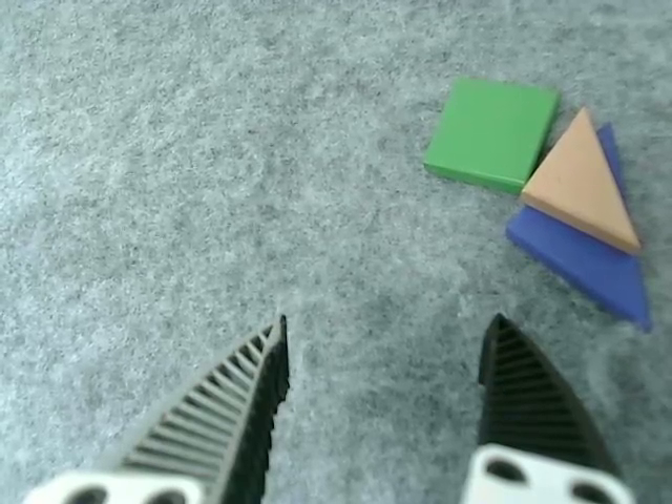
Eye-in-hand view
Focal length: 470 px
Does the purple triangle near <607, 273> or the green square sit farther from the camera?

The green square

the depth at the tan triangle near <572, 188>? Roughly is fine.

14 centimetres

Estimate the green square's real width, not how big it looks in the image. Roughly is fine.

4 centimetres

